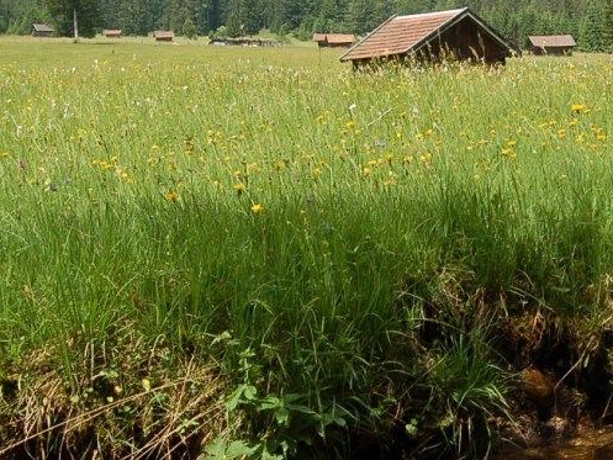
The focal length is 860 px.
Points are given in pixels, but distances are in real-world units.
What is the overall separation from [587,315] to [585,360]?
0.83 feet

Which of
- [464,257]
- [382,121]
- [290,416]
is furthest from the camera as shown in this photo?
[382,121]

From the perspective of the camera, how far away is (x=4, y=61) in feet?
161

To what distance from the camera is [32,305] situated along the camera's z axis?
13.9ft

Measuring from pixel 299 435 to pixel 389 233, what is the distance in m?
1.32

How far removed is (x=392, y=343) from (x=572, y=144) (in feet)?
10.8

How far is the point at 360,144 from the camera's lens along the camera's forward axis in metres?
7.58

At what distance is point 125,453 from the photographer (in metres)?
4.13

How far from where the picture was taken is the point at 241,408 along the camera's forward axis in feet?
12.9

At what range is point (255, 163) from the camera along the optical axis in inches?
270

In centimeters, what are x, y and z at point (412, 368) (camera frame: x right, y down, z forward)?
(53, 69, 432)

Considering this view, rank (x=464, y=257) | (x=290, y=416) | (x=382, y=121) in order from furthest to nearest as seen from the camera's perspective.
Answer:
(x=382, y=121)
(x=464, y=257)
(x=290, y=416)

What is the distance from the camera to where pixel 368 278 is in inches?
177

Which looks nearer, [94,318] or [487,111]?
[94,318]

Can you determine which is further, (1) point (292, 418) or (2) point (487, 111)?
(2) point (487, 111)

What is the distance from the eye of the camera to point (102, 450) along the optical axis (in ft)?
13.3

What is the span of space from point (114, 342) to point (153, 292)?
11.4 inches

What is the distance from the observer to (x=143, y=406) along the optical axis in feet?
13.2

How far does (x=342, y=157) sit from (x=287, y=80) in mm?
8324

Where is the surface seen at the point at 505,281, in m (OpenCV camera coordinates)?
(1.12, 0.29, 4.77)

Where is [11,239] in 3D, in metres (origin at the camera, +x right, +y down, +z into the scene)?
(-1.52, 0.04, 4.87)

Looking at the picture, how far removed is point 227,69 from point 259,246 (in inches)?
605
